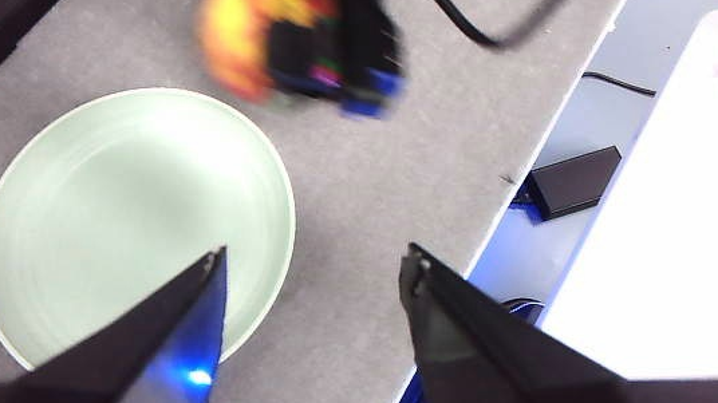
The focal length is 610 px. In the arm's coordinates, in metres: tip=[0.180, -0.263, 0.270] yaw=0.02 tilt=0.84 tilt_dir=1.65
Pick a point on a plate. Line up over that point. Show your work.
Plate: at (149, 178)
Spot straight below the gripper: (343, 388)
Offset right in the picture: about -0.133 m
Offset up in the picture: about 0.137 m
Picture right, in the arm's axes = (cos(yaw), sin(yaw)) = (cos(0.02), sin(0.02)) = (1.000, 0.020)
Picture up, in the arm's axes = (-sin(yaw), cos(yaw)) = (-0.020, 1.000)
Move = offset right * picture right + offset up * picture up = -0.133 * (1.000, 0.020) + 0.137 * (-0.020, 1.000) = (-0.136, 0.134) m
New position = tip + move = (0.180, -0.263) + (-0.136, 0.134) = (0.044, -0.129) m
Length of the move = sqrt((-0.136)^2 + 0.134^2) = 0.191 m
Lined up already (within 0.02 m)? 0.191 >= 0.02, so no
